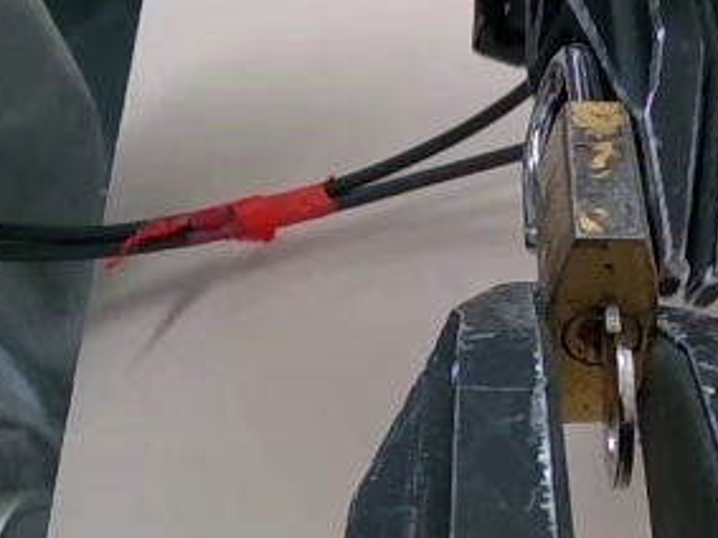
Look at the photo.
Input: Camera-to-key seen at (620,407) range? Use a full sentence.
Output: Seen from the camera, the key seen at (620,407) lies at a depth of 8.8cm.
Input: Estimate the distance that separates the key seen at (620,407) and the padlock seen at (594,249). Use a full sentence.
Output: Going straight from the key seen at (620,407) to the padlock seen at (594,249) covers 1.4cm.
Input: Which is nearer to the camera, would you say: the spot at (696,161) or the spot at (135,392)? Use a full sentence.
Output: From the camera's viewpoint, the closer of the spot at (696,161) and the spot at (135,392) is the spot at (696,161).
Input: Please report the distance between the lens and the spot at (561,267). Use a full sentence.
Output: The estimated depth of the spot at (561,267) from the camera is 9.2cm.
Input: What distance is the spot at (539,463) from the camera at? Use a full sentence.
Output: In camera coordinates, the spot at (539,463) has a depth of 6.6cm.
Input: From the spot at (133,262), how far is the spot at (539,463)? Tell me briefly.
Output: Straight-line distance, the spot at (133,262) to the spot at (539,463): 30.2cm.
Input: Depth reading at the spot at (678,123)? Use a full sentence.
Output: The spot at (678,123) sits 11.9cm from the camera.
